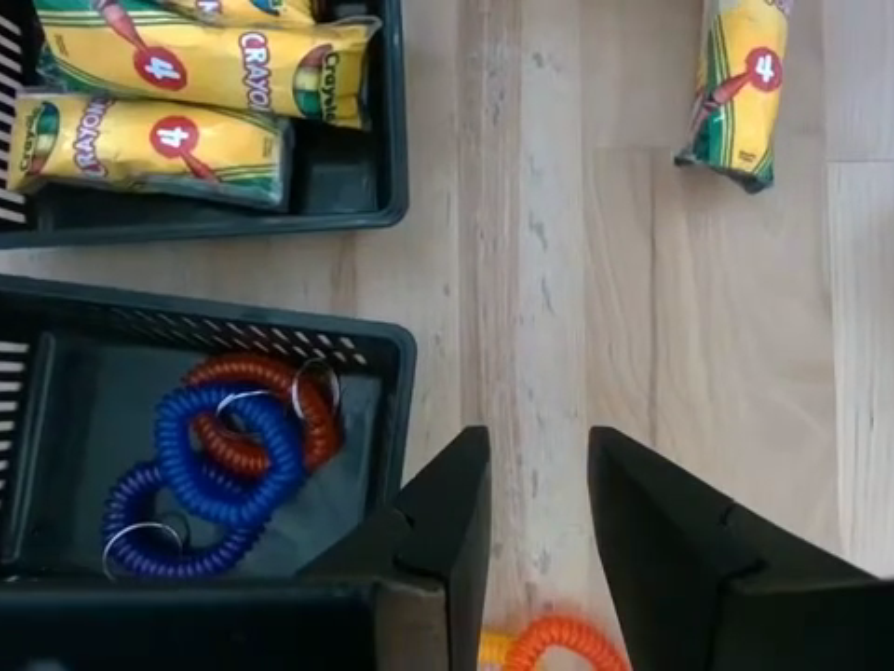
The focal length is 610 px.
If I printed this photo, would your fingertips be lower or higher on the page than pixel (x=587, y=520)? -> higher
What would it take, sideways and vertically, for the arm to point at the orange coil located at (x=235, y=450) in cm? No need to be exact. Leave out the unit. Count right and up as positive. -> (-10, -5)
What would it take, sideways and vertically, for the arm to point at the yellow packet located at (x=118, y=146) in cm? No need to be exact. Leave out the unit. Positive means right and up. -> (-13, +5)
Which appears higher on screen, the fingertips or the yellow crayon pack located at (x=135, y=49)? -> the yellow crayon pack located at (x=135, y=49)
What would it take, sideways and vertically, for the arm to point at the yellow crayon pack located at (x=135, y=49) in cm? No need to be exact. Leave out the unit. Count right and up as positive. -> (-11, +8)
